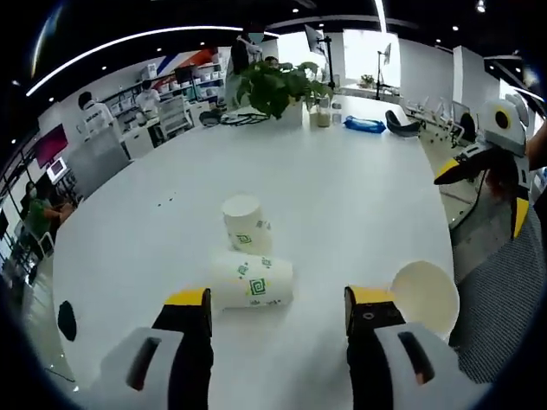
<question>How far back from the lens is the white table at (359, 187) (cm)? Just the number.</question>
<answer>36.2</answer>
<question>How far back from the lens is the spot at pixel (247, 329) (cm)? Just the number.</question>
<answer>18.0</answer>
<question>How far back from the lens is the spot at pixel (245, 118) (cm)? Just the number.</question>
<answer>91.1</answer>
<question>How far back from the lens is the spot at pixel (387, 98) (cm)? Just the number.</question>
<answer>229.0</answer>
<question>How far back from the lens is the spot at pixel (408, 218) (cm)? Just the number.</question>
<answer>27.5</answer>
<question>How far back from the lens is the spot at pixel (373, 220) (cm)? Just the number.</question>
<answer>28.7</answer>
